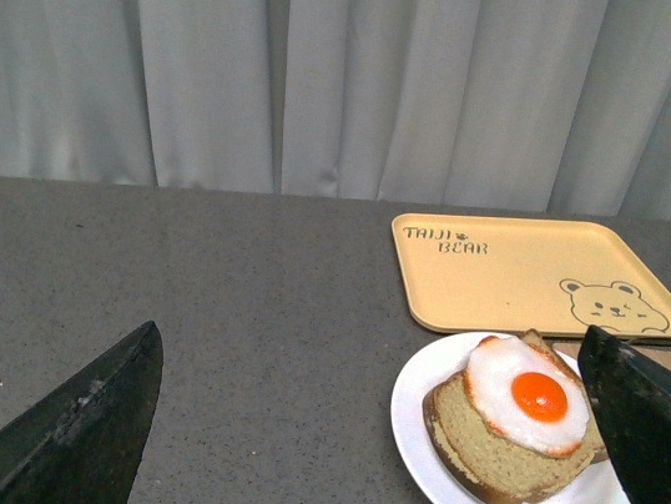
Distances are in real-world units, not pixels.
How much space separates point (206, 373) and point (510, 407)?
25.7cm

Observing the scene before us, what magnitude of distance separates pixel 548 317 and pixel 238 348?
0.33 meters

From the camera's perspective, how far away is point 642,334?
52.7 cm

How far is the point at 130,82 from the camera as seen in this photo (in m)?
0.66

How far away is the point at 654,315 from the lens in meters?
0.57

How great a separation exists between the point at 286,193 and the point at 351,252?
0.17 metres

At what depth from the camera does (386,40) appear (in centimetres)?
61.9

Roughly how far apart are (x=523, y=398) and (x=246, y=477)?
21.1 cm

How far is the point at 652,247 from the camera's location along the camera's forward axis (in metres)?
0.70

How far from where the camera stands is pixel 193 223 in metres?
0.66

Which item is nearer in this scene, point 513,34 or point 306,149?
point 513,34

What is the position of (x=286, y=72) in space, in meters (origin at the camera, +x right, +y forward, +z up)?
(-0.063, 0.633, 0.229)

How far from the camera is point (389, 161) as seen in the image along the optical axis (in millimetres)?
708

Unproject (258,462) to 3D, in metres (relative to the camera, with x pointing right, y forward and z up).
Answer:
(-0.059, 0.377, -0.160)

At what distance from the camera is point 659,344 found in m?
0.52

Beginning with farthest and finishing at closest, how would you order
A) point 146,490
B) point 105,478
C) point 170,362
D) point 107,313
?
point 107,313
point 170,362
point 146,490
point 105,478

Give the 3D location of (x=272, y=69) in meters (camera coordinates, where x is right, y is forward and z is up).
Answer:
(-0.083, 0.648, 0.240)

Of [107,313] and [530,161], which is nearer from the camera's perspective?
[107,313]

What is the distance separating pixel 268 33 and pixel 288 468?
507 millimetres

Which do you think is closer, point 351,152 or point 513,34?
point 513,34

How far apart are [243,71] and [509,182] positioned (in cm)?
40.6

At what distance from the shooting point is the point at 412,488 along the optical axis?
37.0 cm

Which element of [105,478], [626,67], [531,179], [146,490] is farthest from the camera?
[531,179]
